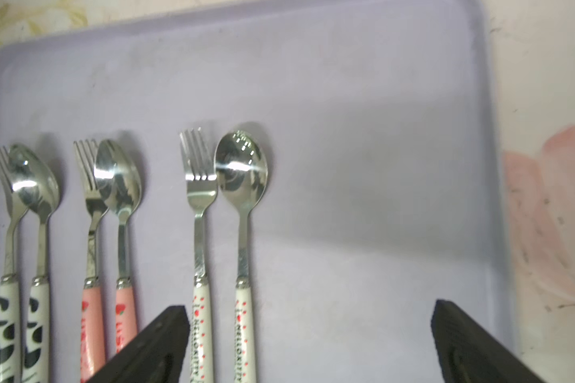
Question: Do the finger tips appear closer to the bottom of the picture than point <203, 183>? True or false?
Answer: True.

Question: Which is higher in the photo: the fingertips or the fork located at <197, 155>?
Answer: The fork located at <197, 155> is higher in the photo.

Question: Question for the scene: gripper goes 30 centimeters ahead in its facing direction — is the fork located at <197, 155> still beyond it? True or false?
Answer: false

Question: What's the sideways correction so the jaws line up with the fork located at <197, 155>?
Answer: I'd say 8.3 centimeters left.

